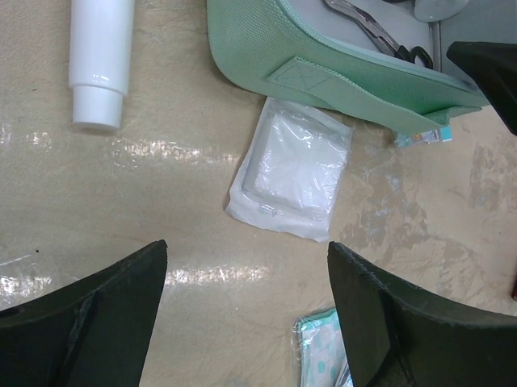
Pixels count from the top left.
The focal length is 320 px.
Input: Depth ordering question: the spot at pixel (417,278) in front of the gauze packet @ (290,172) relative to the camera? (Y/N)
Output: N
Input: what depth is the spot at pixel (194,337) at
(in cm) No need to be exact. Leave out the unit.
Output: 23
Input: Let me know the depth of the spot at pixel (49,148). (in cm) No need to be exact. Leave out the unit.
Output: 18
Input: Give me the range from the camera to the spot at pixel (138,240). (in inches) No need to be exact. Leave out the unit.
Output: 8
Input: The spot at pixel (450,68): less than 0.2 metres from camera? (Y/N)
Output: N
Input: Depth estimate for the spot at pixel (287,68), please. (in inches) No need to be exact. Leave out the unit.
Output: 7
